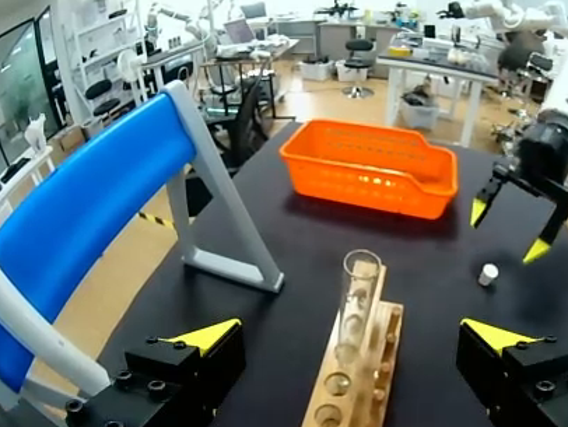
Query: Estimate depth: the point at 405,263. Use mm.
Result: Approximately 393 millimetres.
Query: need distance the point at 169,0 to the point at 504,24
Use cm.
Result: Roughly 529.4 centimetres.
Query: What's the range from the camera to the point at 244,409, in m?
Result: Estimated at 0.275 metres.
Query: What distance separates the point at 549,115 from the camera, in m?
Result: 0.259 metres or so.
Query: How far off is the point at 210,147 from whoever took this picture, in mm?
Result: I'd estimate 281 millimetres.
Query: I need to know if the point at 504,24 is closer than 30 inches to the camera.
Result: no
